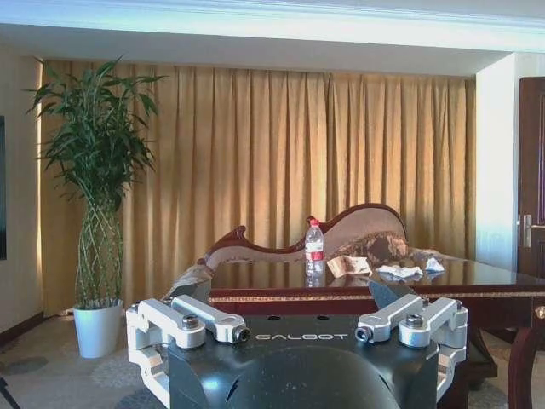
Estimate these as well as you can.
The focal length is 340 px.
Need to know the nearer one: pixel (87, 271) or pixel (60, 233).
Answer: Pixel (87, 271)
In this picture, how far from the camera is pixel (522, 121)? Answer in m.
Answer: 2.49 metres
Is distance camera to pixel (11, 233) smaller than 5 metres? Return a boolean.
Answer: True
